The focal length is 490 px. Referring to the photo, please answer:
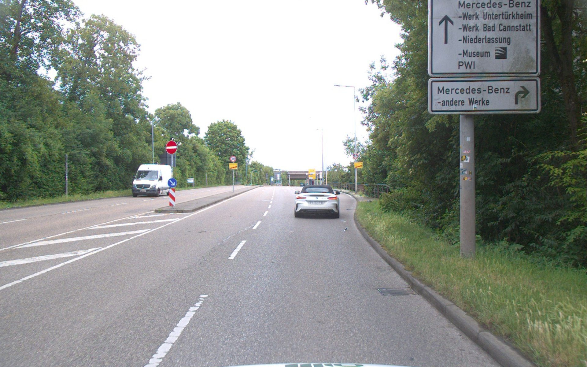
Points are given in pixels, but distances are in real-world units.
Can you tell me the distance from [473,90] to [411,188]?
1449cm

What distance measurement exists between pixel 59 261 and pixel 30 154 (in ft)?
64.2

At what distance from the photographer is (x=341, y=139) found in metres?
64.5

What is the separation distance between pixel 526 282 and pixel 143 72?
4696 centimetres

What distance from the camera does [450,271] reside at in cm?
691

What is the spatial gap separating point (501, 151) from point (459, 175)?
3.82ft

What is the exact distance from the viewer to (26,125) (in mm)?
24247

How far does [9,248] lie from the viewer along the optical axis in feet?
32.6

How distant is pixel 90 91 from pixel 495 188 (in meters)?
31.3

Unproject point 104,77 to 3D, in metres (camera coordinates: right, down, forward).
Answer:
(-16.36, -8.24, 41.57)

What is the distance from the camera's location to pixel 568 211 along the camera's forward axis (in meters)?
9.37

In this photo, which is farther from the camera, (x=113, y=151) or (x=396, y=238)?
(x=113, y=151)

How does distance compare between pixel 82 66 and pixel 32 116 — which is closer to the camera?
pixel 32 116

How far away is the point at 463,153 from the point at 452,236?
9.09 feet

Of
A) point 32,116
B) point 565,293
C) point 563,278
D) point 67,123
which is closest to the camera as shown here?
point 565,293

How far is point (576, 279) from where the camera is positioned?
7185 mm

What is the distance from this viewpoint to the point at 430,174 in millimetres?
14533

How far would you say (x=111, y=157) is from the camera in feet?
132

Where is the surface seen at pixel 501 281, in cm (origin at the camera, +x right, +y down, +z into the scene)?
(258, 122, 626)

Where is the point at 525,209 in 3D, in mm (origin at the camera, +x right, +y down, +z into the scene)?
(4865, 586, 10581)

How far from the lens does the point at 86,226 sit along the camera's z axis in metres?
14.0

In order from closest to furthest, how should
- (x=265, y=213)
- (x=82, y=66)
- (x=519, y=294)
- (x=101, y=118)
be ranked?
(x=519, y=294) → (x=265, y=213) → (x=101, y=118) → (x=82, y=66)

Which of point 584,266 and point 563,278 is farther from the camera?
point 584,266
